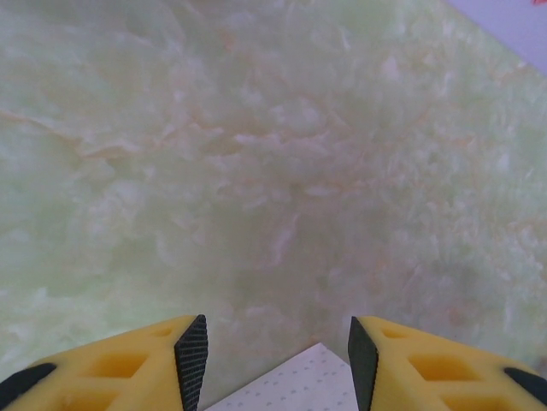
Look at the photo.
Identify whichever of the spot at (280, 387) and the spot at (449, 34) lies farther from the camera. Use a full sentence.
Between the spot at (280, 387) and the spot at (449, 34), the more distant from the lens is the spot at (449, 34).
Identify whichever of the spot at (511, 49) and the marbled table seen at (255, 170) lies farther from the camera. Use a full sentence.
Between the spot at (511, 49) and the marbled table seen at (255, 170), the more distant from the lens is the spot at (511, 49).
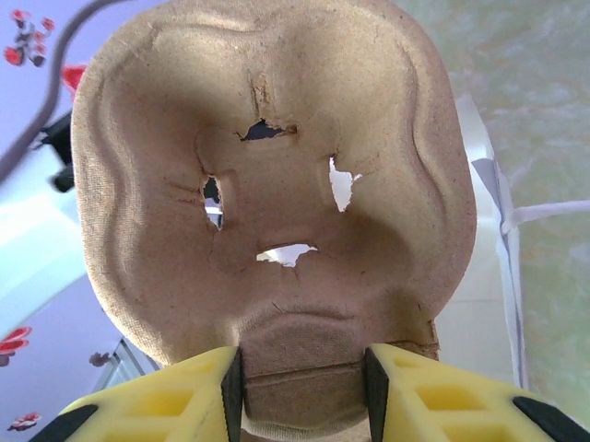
Identify whichever of the spot at (31, 154) and the cardboard cup carrier seen at (369, 120) lies farther from the camera. Use a full sentence.
Between the spot at (31, 154) and the cardboard cup carrier seen at (369, 120), the more distant from the lens is the spot at (31, 154).
Identify whichever of the spot at (501, 66) and the spot at (218, 306) lies farther from the camera. Use a full sentence.
Between the spot at (501, 66) and the spot at (218, 306), the more distant from the lens is the spot at (501, 66).
